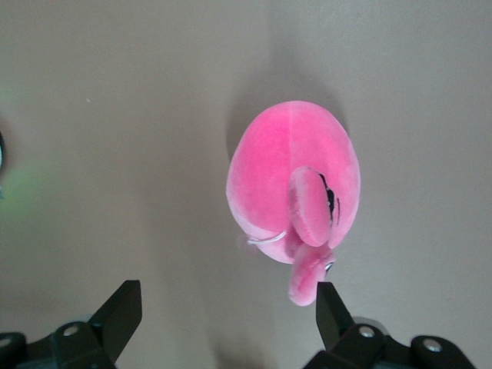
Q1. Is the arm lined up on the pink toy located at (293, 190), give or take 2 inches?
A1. no

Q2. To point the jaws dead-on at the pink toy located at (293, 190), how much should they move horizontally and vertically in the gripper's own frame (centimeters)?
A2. 4.5 to the right, 5.5 up

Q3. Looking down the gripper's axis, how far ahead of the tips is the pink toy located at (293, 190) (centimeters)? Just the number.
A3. 6.9

